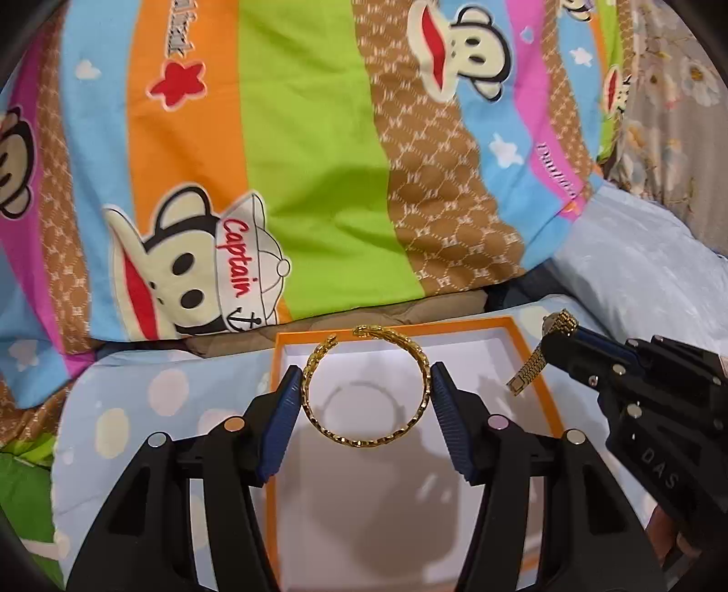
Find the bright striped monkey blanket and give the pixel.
(310, 160)
